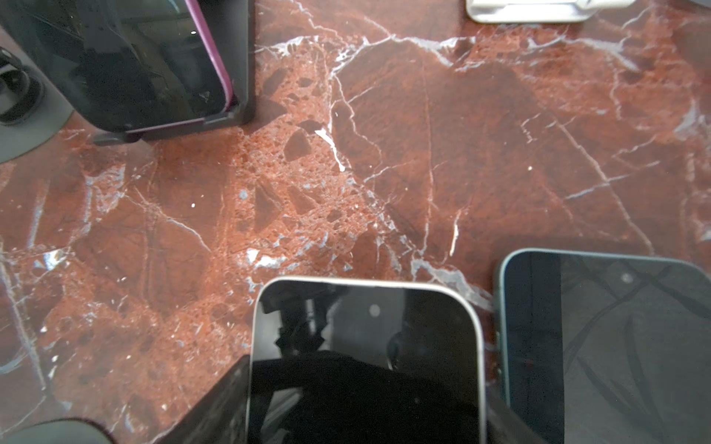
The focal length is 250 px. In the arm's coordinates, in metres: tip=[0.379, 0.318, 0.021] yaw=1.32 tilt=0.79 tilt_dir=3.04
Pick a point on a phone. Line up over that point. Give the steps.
Phone: at (603, 321)
Where the gripper would land: (346, 362)
Offset right in the image ≈ 0.095 m
Offset up in the image ≈ 0.016 m
Image right, in the arm's axes = (cos(yaw), sin(yaw)) = (cos(1.32), sin(1.32)) = (0.248, 0.969)
Image up, in the arm's axes = (-sin(yaw), cos(yaw)) = (-0.969, 0.248)
Move = offset right × image right + offset up × image up = 0.095 × (0.248, 0.969) + 0.016 × (-0.969, 0.248) = (0.008, 0.096) m
Target = tip + move = (0.379, 0.318) + (0.008, 0.096) = (0.387, 0.414) m
Distance to move = √(0.008² + 0.096²) = 0.096 m
Lined up already (within 0.02 m)? 0.096 ≥ 0.02, so no
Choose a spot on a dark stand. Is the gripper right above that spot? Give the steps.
Dark stand: at (228, 14)
Where the gripper would land: (346, 362)
Offset right in the image ≈ -0.070 m
Offset up in the image ≈ 0.182 m
Image right, in the arm's axes = (cos(yaw), sin(yaw)) = (cos(1.32), sin(1.32)) = (0.248, 0.969)
Image up, in the arm's axes = (-sin(yaw), cos(yaw)) = (-0.969, 0.248)
Move = offset right × image right + offset up × image up = -0.070 × (0.248, 0.969) + 0.182 × (-0.969, 0.248) = (-0.194, -0.023) m
Target = tip + move = (0.379, 0.318) + (-0.194, -0.023) = (0.185, 0.295) m
Distance to move = √((-0.194)² + (-0.023)²) = 0.195 m
Lined up (within 0.02 m)? 0.195 ≥ 0.02, so no
